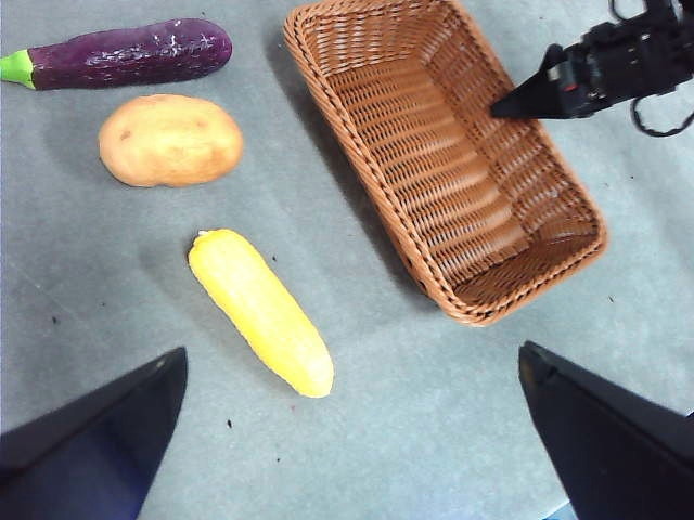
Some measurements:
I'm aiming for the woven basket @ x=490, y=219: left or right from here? Looks like right.
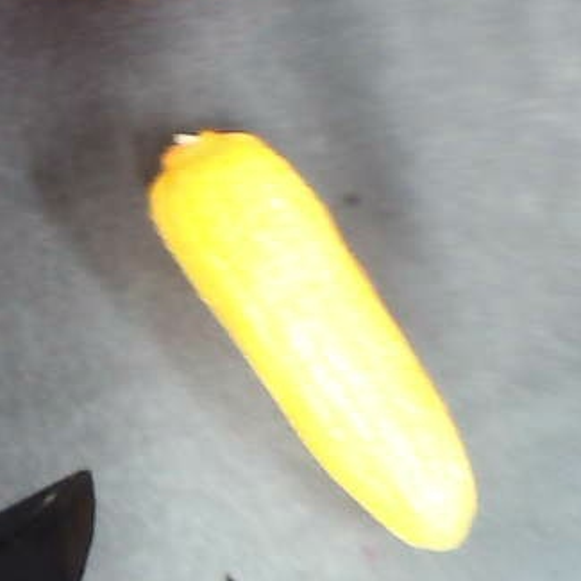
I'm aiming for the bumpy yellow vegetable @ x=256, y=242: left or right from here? Looks like left.
